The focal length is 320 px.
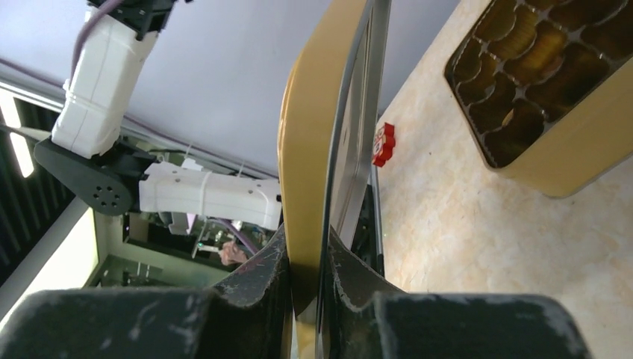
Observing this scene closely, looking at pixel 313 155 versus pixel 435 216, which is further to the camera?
pixel 435 216

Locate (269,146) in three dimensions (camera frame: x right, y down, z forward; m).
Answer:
(-0.119, -0.087, 0.808)

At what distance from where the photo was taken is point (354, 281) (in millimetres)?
80

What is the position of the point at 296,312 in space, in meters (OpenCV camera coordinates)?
(-0.007, 0.044, 0.109)

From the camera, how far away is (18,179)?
114.39 inches

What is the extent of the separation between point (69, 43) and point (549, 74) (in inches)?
32.56

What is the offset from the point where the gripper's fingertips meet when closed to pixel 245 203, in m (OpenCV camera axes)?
(-0.098, 0.010, 0.314)

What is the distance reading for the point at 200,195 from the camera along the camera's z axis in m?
0.452

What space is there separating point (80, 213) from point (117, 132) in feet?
13.314

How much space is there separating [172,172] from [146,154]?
0.055 m

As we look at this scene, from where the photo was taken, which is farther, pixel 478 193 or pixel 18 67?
pixel 18 67

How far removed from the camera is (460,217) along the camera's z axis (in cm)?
33.1

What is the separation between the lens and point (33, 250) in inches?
131.39

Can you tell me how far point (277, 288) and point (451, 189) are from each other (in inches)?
12.75

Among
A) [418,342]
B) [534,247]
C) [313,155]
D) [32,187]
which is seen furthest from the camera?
[32,187]

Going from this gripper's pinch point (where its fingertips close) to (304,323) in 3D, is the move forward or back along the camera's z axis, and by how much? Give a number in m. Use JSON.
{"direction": "back", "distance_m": 0.038}

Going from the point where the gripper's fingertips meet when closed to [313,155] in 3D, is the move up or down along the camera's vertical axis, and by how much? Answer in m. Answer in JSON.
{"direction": "up", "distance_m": 0.028}

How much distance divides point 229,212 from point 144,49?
0.232 meters

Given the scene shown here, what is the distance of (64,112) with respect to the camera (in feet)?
1.245

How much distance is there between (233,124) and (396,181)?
445mm

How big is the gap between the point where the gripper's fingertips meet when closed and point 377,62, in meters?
0.108

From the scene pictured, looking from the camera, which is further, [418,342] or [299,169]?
[299,169]

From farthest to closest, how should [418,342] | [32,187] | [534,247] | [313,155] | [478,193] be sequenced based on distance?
[32,187], [478,193], [534,247], [313,155], [418,342]

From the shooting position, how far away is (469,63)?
0.322m

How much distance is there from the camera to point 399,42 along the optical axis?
1.949 feet

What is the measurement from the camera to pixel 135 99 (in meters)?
0.739

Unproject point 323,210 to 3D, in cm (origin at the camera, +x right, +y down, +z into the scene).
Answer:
(0.2, 0.8, 9.3)
